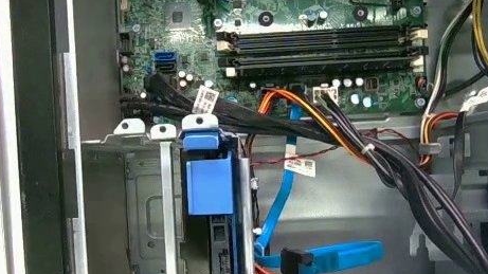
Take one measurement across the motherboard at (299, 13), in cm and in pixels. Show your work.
Real size ≈ 24.5 cm
Endpoints: (119, 13), (423, 13)
Apparent size = 423 - 119 = 304 px
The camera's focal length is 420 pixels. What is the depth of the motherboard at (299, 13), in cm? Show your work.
Depth = focal length * real size / apparent size = 420 * 24.5 / 304 = 33.8 cm
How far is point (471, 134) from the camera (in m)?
0.272
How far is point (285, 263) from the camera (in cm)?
22.5
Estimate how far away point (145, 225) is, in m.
0.359
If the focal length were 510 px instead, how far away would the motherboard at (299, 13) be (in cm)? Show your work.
Depth = focal length * real size / apparent size = 510 * 24.5 / 304 = 41.1 cm
